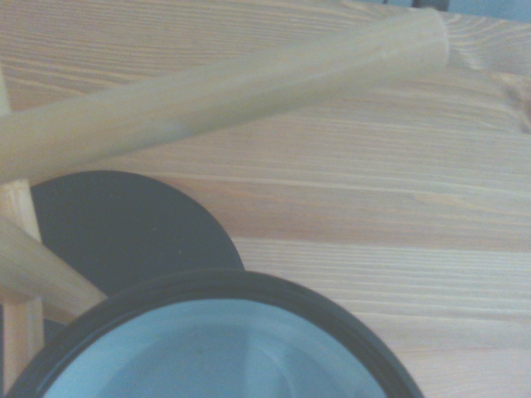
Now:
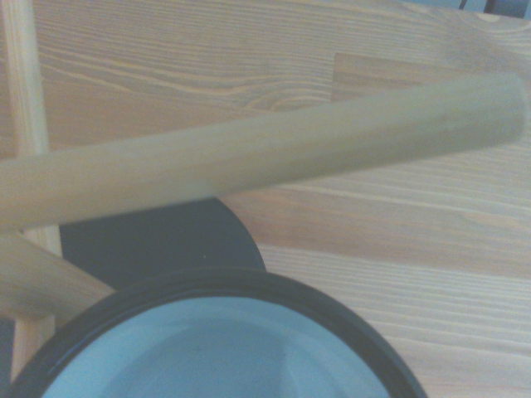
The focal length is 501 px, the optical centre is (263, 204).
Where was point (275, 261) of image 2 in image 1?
[248, 252]
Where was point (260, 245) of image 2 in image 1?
[233, 238]
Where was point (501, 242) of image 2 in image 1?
[448, 218]
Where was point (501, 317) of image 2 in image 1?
[454, 286]
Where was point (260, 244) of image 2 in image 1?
[232, 237]
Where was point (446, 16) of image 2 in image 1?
[383, 13]
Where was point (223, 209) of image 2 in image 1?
[193, 207]
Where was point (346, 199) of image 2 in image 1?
[308, 189]
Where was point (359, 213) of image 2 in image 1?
[321, 201]
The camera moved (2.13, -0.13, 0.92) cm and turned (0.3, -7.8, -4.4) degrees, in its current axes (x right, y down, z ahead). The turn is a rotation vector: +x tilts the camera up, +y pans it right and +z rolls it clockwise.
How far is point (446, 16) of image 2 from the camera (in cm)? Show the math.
Same point in image 1: (383, 13)
Lens distortion: small
Corrected for the turn = (383, 13) rotated by (-0.3, 7.8, 4.4) degrees = (473, 20)
Disparity in x = 473 - 446 = 27 px
Pixels from centre = 473 - 263 = 210 px
Depth = (focal length * move right - pixels from centre * move ahead) / disparity = (501 * 2.13 - 210 * 0.92) / 27 = (1067.13 - 193.2) / 27 = 873.93 / 27 = 32.4 cm
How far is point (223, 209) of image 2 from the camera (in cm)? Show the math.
Same point in image 1: (193, 207)
Lens distortion: small
Corrected for the turn = (193, 207) rotated by (-0.3, 7.8, 4.4) degrees = (261, 207)
Disparity in x = 261 - 223 = 38 px
Pixels from centre = 261 - 263 = -2 px
Depth = (focal length * move right - pixels from centre * move ahead) / disparity = (501 * 2.13 - (-2) * 0.92) / 38 = (1067.13 - (-1.84)) / 38 = 1068.97 / 38 = 28.1 cm
